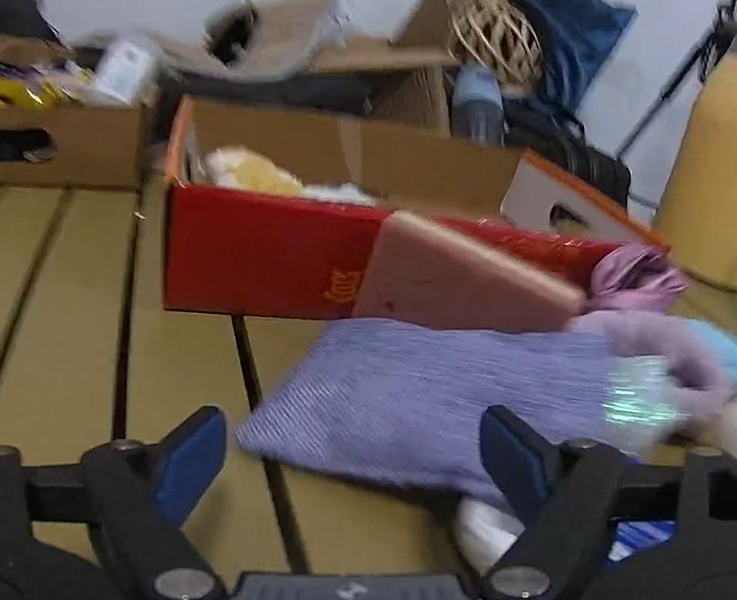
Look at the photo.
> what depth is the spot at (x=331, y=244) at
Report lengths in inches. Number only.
12.0
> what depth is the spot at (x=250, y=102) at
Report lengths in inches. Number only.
20.7
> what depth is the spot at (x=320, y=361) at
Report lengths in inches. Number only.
9.4
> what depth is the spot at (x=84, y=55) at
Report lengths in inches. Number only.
23.2
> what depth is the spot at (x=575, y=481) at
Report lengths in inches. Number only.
3.5
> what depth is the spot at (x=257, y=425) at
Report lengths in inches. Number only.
8.8
